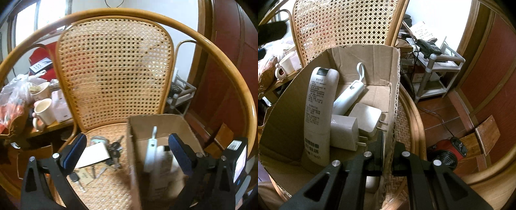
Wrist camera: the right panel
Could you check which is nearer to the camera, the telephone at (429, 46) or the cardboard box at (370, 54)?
the cardboard box
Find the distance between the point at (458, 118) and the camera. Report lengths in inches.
about 28.8 inches
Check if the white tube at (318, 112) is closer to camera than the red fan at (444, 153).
yes
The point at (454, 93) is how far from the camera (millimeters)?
about 879 millimeters
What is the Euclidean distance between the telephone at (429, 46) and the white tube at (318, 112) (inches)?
about 23.9 inches
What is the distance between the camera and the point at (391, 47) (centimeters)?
about 16.3 centimeters
